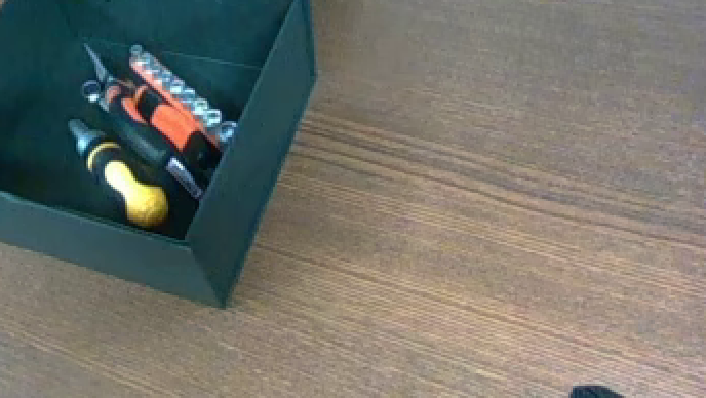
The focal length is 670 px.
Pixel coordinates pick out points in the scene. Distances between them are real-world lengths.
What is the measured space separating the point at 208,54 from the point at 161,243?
0.649ft

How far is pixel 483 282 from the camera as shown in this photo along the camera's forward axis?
15.32 inches

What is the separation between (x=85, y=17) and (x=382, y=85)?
22.5 cm

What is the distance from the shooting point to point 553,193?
0.417 meters

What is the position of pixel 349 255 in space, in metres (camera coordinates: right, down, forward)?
(-0.003, 0.033, 0.398)

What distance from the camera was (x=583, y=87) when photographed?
18.02 inches

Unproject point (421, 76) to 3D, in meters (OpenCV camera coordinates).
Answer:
(0.045, -0.083, 0.465)

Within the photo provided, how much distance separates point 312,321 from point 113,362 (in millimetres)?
115

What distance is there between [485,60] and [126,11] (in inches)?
9.95

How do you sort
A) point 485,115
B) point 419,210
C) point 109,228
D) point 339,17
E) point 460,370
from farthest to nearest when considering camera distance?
point 339,17 > point 485,115 > point 419,210 > point 460,370 > point 109,228

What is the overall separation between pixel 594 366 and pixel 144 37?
35.6cm

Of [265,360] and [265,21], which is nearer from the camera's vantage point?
[265,360]

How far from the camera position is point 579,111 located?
448 mm

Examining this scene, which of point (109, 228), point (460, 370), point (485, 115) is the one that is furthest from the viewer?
point (485, 115)

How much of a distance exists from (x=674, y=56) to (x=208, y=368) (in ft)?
1.171

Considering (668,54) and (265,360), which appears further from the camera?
(668,54)

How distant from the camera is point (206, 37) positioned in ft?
1.490

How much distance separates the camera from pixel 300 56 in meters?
0.422

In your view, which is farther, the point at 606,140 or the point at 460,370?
the point at 606,140

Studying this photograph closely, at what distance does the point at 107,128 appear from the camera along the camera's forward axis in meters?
0.444

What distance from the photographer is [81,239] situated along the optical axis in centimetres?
34.4

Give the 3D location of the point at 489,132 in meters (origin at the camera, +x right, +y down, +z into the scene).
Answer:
(0.084, -0.043, 0.441)

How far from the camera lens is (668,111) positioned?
44.6cm
